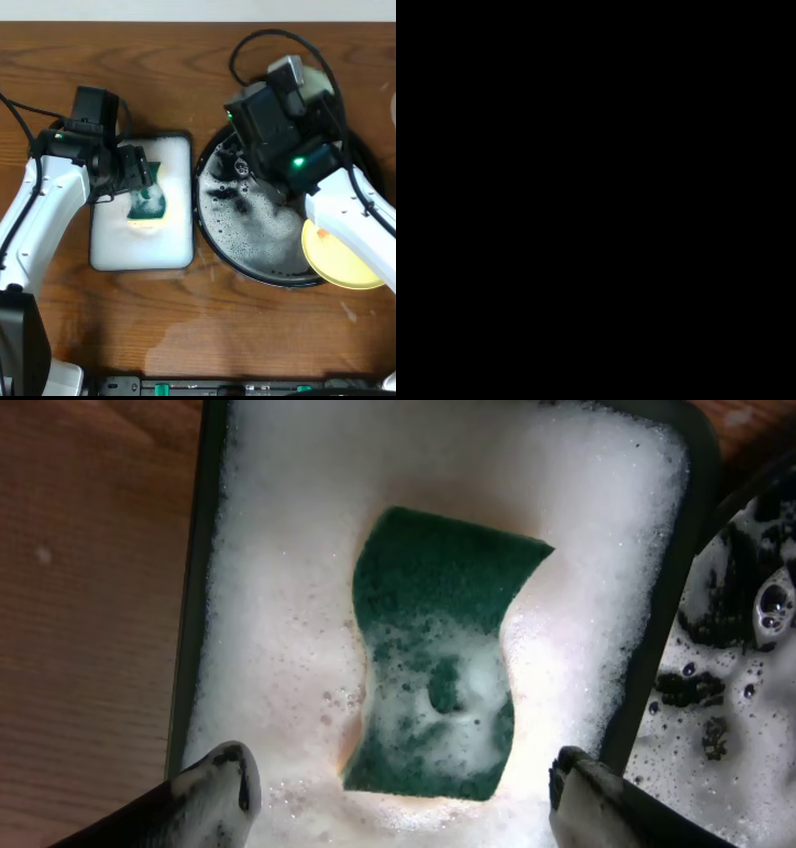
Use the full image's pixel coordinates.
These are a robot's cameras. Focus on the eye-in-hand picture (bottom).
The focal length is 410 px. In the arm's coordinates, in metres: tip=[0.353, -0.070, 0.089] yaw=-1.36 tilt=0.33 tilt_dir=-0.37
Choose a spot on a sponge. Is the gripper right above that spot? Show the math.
Sponge: at (435, 624)
Spot straight below the gripper: (368, 679)
Offset right in the picture ≈ 0.025 m
Offset up in the picture ≈ 0.022 m
Picture right, in the arm's axes = (cos(yaw), sin(yaw)) = (cos(-1.36), sin(-1.36)) = (0.209, -0.978)
Picture up, in the arm's axes = (-sin(yaw), cos(yaw)) = (0.978, 0.209)
Move = offset right × picture right + offset up × picture up = 0.025 × (0.209, -0.978) + 0.022 × (0.978, 0.209) = (0.027, -0.020) m
Target = tip + move = (0.353, -0.070) + (0.027, -0.020) = (0.380, -0.090) m
Length of the move = √(0.027² + (-0.020)²) = 0.034 m
Lined up (within 0.02 m)? 0.034 ≥ 0.02, so no
